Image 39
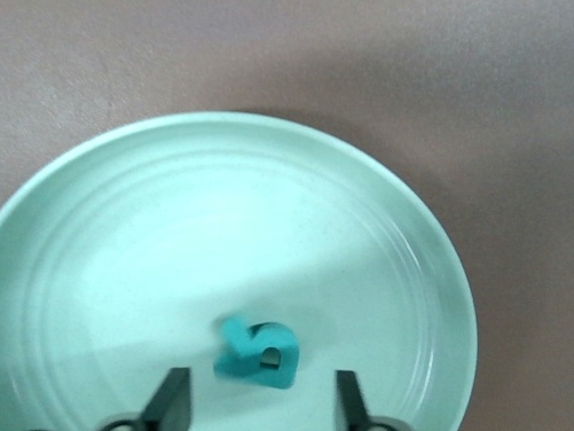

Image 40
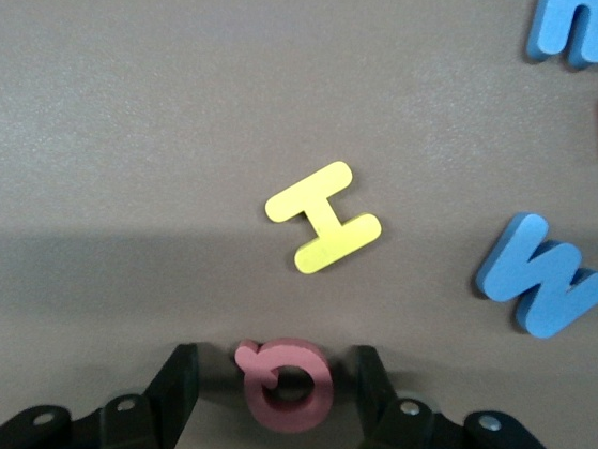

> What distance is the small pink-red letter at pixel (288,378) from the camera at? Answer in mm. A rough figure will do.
153
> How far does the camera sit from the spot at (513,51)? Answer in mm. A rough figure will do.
139
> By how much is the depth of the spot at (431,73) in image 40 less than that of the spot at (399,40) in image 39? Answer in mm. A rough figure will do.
29
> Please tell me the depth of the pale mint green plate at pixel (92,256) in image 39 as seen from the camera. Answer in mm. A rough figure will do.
180
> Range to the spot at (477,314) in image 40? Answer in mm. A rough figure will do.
147
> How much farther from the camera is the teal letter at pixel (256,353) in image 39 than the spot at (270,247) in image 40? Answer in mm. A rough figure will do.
33
